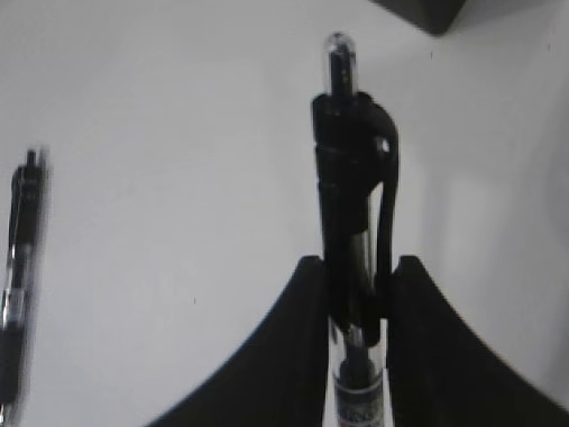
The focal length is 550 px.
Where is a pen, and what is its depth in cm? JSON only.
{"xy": [355, 133], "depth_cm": 9.7}
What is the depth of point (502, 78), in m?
0.254
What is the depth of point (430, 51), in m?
0.265
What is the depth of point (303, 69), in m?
0.282
